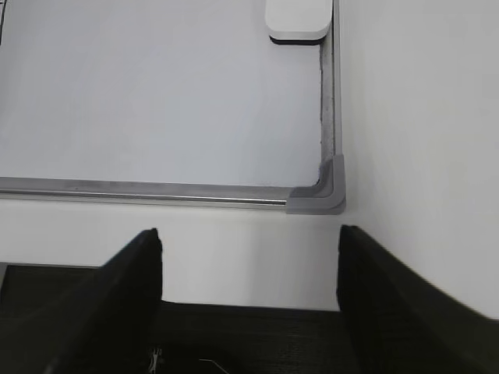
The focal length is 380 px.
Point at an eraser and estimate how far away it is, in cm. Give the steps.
Pixel: (298, 16)
Edges: (265, 20), (330, 20)
Size in pixels = 330 − 265 = 65 px
Real size ≈ 6.0 cm
Distance from the camera = focal length × real size ÷ size in pixels = 380 × 6.0 ÷ 65 = 35.1 cm
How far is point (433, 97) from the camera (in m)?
0.335
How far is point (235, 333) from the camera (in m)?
0.867
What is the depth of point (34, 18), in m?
0.408
